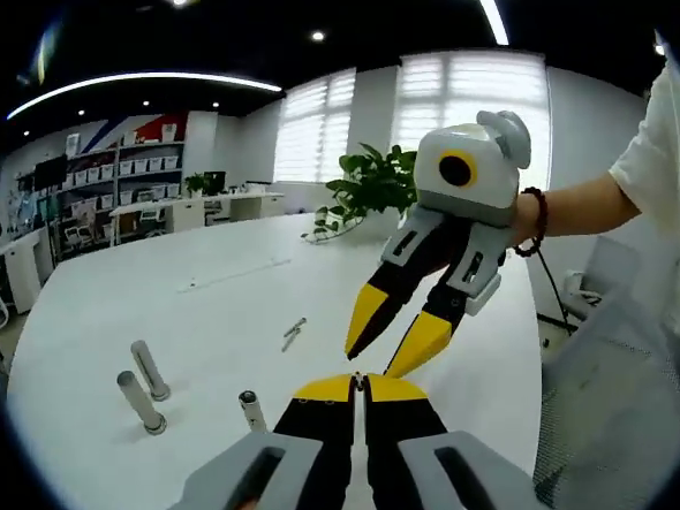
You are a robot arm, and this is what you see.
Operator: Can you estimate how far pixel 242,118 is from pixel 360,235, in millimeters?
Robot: Roughly 5721 mm.
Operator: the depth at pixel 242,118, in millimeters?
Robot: Roughly 4905 mm.
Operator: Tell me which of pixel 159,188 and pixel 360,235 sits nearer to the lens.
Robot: Pixel 360,235.
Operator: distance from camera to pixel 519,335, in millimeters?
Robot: Roughly 312 mm.
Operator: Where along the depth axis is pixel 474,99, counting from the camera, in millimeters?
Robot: Roughly 1857 mm.
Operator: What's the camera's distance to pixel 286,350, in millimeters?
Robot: Roughly 280 mm.
